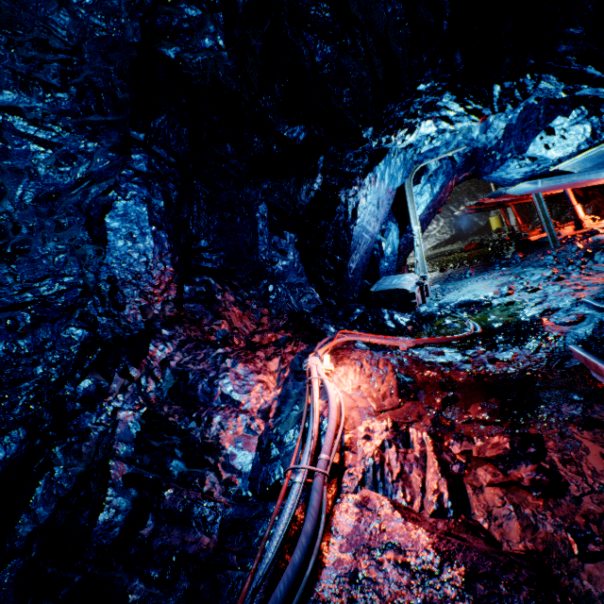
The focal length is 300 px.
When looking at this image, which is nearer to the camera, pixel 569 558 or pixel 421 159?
pixel 569 558

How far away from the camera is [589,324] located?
411 cm

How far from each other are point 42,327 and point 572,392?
5.00m

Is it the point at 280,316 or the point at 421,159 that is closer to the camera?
the point at 280,316

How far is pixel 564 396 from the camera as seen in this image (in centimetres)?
291

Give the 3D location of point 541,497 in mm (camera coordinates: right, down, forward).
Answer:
(1535, 1256, 1938)

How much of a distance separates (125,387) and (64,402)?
49cm

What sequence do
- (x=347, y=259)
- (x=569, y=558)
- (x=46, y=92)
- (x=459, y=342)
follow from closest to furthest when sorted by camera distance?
(x=569, y=558) < (x=46, y=92) < (x=459, y=342) < (x=347, y=259)

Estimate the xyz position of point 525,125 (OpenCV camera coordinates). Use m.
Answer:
(4.62, -3.66, 6.25)

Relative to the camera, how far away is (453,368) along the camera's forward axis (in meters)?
4.05

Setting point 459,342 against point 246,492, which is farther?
point 459,342

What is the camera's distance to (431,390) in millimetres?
3752

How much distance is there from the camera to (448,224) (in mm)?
23250

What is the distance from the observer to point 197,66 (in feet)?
10.8

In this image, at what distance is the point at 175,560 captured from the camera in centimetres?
183

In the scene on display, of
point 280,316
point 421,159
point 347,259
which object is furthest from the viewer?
point 421,159

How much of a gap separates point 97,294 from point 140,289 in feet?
1.41

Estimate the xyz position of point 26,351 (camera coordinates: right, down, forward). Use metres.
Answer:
(-2.31, 0.42, 2.54)

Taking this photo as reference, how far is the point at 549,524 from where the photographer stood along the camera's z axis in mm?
1796

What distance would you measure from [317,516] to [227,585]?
577mm

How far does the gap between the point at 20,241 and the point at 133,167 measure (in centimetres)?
142

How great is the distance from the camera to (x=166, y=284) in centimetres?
381

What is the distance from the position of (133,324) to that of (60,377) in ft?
3.06
